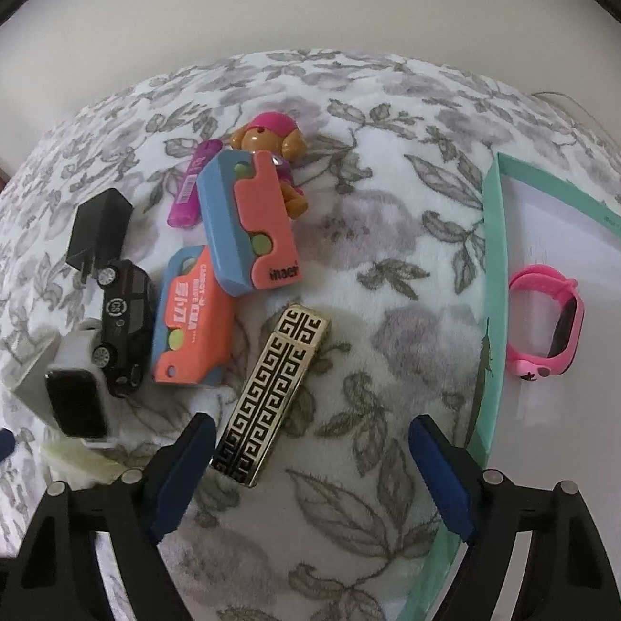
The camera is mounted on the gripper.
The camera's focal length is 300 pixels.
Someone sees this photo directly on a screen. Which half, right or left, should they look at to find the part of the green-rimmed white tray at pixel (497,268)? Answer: right
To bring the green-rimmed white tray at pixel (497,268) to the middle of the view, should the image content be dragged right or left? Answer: left
